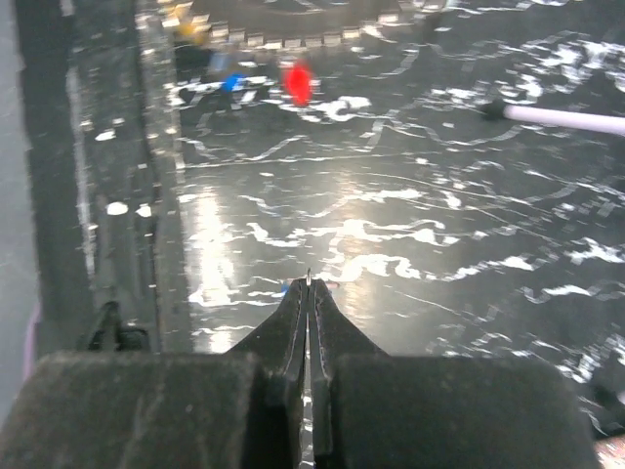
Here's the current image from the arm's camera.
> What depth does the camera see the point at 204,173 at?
39.9 centimeters
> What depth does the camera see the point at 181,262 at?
40.4 centimeters
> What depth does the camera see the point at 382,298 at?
41.2 centimeters
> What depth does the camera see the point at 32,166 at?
39.0 centimeters
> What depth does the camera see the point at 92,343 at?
39.6 centimeters
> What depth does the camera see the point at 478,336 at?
41.9 centimeters
